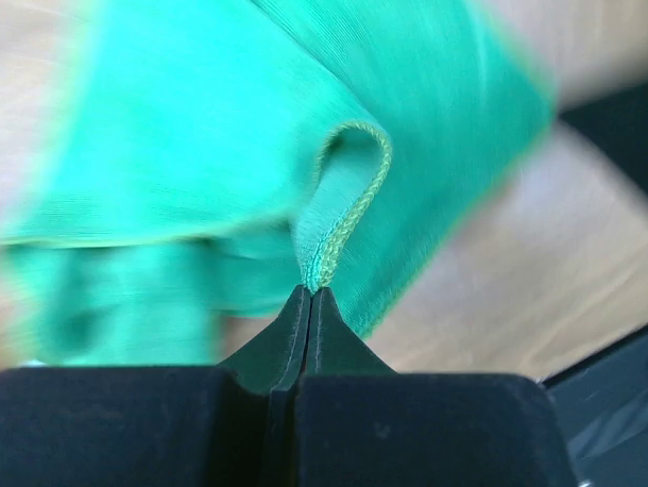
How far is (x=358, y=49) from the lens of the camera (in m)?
0.216

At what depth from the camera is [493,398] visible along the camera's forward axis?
0.104 ft

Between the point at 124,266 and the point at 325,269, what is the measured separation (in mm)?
122

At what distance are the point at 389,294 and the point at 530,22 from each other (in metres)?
0.172

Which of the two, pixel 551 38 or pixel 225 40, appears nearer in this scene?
pixel 225 40

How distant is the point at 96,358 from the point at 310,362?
187mm

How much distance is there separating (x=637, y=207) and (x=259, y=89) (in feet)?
0.787

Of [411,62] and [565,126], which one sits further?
[565,126]

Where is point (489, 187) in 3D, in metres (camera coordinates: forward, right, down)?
(0.242, 0.097, -0.033)

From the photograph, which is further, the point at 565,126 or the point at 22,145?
the point at 565,126

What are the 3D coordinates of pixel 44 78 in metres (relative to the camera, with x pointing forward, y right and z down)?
(0.211, -0.142, -0.084)

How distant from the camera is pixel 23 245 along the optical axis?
0.217m

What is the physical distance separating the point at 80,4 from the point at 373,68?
0.150 meters

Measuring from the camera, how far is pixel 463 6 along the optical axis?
22.2 cm

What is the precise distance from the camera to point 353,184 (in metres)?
0.210

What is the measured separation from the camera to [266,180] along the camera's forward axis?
214mm

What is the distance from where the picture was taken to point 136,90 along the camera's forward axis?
212 mm

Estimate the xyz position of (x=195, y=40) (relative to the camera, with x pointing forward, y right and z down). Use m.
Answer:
(0.209, -0.064, -0.102)

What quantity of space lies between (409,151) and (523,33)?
0.093 metres

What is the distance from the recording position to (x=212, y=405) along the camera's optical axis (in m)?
0.037

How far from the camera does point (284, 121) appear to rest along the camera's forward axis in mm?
215
